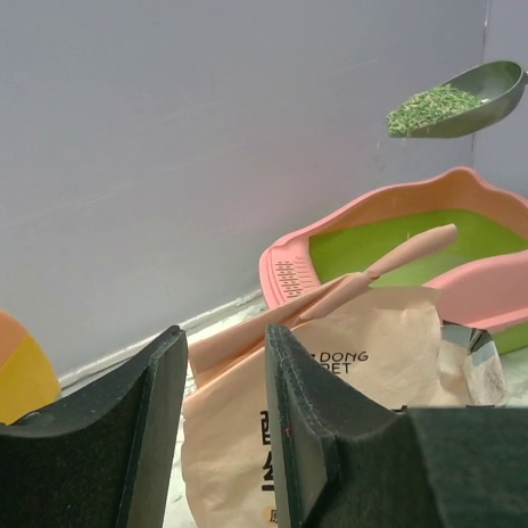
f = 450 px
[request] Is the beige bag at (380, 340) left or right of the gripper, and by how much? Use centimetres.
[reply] From here, 9.0 centimetres right.
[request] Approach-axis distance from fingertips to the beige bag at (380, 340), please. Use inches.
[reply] Roughly 2.5 inches.
